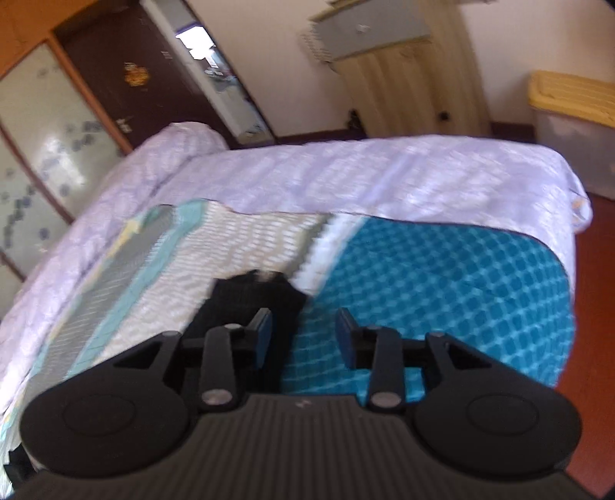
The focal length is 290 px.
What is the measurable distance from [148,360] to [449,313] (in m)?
0.178

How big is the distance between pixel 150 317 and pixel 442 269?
0.377m

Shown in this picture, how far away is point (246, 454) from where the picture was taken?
42 millimetres

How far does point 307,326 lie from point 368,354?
14.0cm

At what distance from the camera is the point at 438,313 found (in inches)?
7.16

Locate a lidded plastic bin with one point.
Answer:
(572, 127)

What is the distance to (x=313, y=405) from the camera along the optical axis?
0.184 ft

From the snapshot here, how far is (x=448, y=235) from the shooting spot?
223mm

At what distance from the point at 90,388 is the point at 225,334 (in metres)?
0.049

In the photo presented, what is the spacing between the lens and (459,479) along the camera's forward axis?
0.108ft

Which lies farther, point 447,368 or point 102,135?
point 102,135

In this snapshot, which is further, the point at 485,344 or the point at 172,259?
the point at 172,259

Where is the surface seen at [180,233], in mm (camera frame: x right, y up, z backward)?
(-245, 42, -503)

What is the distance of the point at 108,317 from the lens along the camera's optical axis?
44.7cm

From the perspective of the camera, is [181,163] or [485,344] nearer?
[485,344]

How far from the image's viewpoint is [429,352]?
80mm

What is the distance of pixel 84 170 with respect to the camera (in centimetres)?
152.0

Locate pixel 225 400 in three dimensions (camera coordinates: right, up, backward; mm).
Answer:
(-19, -33, -57)
